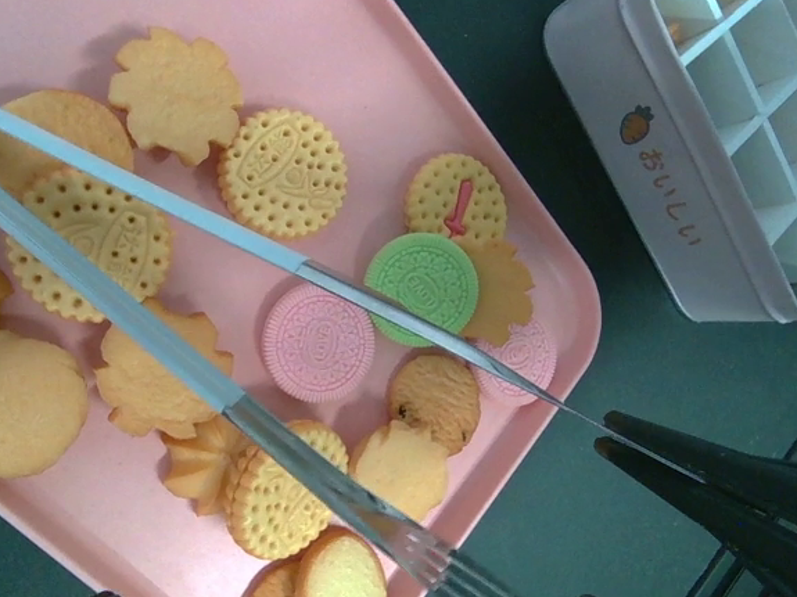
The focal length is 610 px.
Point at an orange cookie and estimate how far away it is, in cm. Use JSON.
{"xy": [176, 94], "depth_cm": 19.6}
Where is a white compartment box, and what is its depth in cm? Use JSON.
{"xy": [764, 182], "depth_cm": 27.8}
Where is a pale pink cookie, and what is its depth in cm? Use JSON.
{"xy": [319, 331], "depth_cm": 22.0}
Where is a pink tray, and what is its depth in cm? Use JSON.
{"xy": [6, 25], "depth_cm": 18.7}
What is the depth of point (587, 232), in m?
0.29
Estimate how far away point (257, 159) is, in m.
0.21
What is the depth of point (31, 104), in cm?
17.4
